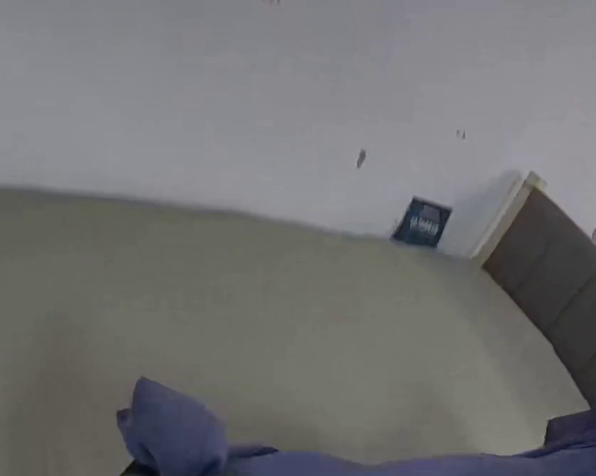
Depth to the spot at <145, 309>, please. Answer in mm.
558 mm
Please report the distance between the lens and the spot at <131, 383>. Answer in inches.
17.6 in
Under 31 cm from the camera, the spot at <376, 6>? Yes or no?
no
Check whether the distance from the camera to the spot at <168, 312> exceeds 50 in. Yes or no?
no
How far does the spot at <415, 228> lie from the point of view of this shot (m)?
1.192 m
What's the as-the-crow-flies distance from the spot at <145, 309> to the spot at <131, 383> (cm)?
13.7 cm
